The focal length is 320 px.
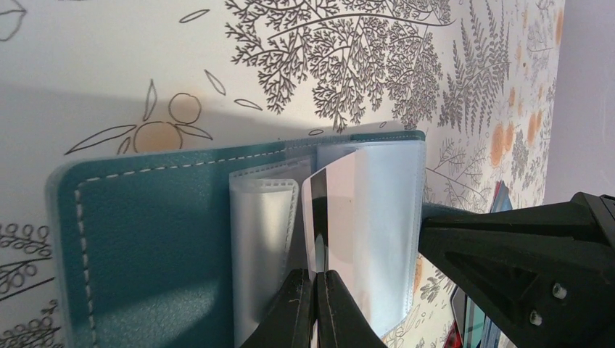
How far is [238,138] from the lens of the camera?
93 mm

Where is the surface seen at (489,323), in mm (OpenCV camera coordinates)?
(188, 157, 323)

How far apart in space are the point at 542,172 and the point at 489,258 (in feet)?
1.430

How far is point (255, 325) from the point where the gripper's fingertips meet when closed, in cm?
2.2

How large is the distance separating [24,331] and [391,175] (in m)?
0.131

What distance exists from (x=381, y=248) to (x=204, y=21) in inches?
4.61

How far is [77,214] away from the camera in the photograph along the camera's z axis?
63 mm

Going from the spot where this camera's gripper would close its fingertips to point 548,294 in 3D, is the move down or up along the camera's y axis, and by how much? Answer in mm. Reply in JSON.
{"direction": "down", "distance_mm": 22}

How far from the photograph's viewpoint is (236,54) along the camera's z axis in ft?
0.291

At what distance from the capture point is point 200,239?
84mm

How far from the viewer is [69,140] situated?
6.4 cm

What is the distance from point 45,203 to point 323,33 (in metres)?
0.095

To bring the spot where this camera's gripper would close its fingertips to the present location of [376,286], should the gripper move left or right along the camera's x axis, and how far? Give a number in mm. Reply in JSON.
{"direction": "right", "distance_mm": 30}

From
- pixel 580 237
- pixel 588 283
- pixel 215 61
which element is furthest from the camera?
pixel 580 237

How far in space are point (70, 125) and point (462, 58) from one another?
21.7 centimetres

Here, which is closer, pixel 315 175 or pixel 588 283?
pixel 315 175

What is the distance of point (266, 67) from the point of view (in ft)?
0.317

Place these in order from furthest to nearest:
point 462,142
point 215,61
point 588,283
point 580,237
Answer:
point 462,142, point 580,237, point 588,283, point 215,61

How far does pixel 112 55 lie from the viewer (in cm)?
6.8

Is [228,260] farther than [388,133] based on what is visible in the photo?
No

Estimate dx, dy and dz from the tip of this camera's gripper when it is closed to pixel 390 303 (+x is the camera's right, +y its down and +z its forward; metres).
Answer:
(0.040, 0.032, 0.064)

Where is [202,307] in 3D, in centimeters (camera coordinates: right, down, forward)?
(-3.0, 3.7, 8.7)

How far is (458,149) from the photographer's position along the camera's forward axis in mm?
220

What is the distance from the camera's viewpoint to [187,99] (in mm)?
80

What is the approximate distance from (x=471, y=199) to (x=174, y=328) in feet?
0.786

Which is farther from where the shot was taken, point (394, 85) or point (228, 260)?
point (394, 85)

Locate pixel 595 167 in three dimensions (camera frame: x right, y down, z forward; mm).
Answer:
(485, -9, 525)
